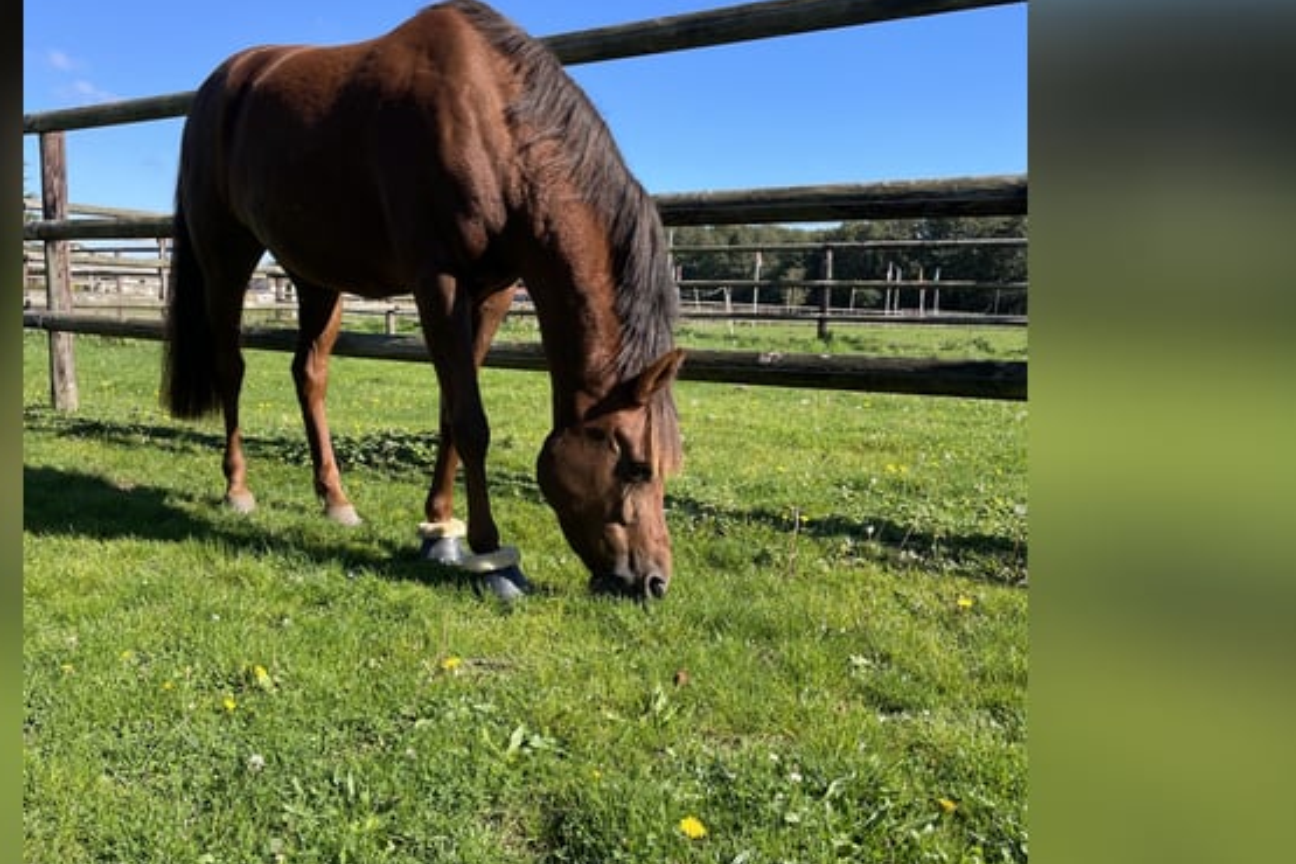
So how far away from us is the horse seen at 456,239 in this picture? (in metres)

3.01 m

